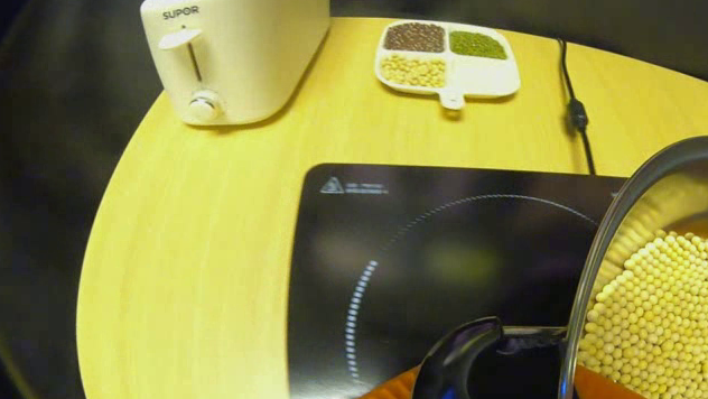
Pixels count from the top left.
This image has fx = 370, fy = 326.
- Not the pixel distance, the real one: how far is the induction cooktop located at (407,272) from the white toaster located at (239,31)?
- It comes to 23.1cm.
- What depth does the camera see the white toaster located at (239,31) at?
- It's about 24.0cm away.
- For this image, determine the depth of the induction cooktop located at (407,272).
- It's 20.0cm away.
